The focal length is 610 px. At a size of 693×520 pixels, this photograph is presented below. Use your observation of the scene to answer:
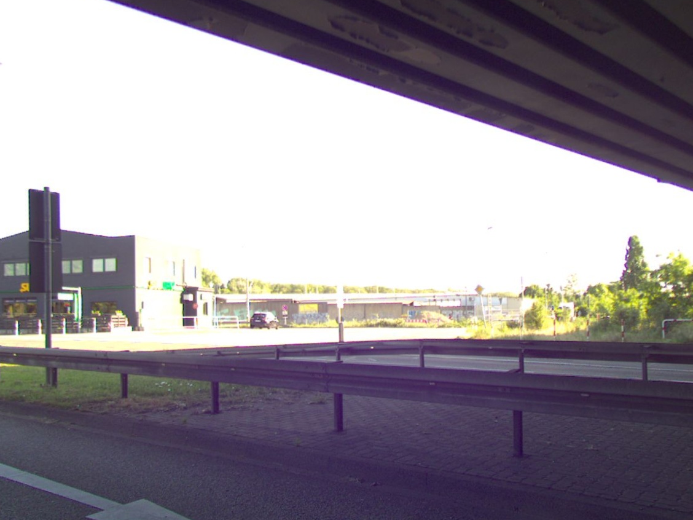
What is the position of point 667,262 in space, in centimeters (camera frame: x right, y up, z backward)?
(2596, -30, -5057)

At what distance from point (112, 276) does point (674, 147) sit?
42.5 metres

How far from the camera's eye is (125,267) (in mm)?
47588

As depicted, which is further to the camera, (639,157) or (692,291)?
(692,291)

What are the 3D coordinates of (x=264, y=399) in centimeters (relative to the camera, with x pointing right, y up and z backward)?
(-121, -198, -883)

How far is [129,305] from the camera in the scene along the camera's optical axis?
155ft

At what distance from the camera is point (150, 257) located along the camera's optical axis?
4949cm

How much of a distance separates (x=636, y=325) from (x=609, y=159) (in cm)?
1655

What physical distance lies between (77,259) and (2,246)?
25.9ft

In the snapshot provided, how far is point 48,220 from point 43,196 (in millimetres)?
430

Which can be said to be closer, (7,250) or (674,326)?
(674,326)

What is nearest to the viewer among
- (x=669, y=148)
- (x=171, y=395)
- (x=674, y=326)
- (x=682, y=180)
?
(x=171, y=395)

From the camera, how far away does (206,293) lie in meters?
55.7

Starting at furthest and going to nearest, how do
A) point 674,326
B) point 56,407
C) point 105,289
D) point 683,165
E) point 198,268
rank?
point 198,268 > point 105,289 > point 674,326 > point 683,165 > point 56,407

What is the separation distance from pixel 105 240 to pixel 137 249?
2916mm

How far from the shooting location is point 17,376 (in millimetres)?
12725

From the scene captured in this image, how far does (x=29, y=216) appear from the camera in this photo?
10.8 m

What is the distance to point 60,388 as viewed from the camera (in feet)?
34.4

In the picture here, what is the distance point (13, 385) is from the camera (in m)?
11.3

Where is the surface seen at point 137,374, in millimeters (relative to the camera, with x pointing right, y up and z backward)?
(-2802, -1491, -8053)

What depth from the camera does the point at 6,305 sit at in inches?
1991

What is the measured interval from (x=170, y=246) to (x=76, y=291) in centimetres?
983

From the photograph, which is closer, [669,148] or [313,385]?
[313,385]
